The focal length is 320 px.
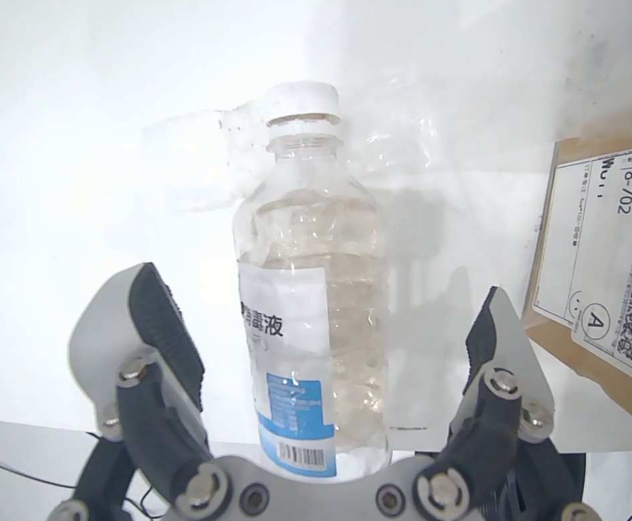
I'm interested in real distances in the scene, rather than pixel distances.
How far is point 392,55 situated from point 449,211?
8.1 cm

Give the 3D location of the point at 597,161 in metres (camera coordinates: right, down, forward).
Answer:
(0.122, -0.043, 0.131)

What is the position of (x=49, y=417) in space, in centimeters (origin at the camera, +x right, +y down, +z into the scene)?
(-18.6, 10.9, 21.1)

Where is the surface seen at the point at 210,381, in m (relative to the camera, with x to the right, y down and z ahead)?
(-0.066, 0.075, 0.195)

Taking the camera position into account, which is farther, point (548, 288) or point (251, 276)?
point (548, 288)

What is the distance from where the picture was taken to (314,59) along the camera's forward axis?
0.15 metres

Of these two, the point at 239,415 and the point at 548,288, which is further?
the point at 239,415

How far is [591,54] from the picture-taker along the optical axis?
144 mm

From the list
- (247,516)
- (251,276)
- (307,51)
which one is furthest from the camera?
(307,51)

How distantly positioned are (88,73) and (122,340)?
0.508 feet

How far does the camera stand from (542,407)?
7.7 cm

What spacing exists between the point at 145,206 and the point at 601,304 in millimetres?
223

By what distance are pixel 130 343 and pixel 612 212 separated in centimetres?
17.8

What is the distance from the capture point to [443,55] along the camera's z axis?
0.15 meters

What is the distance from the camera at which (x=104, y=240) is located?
0.18 meters

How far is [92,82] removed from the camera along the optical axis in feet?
0.54

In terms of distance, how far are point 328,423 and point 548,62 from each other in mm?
193

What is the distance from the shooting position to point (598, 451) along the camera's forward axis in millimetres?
194

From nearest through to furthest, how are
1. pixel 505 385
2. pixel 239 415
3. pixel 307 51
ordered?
pixel 505 385
pixel 307 51
pixel 239 415

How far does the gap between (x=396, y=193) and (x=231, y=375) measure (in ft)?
0.47

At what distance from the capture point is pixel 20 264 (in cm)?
18.8

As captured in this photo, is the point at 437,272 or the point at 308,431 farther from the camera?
the point at 437,272

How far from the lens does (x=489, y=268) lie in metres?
0.17
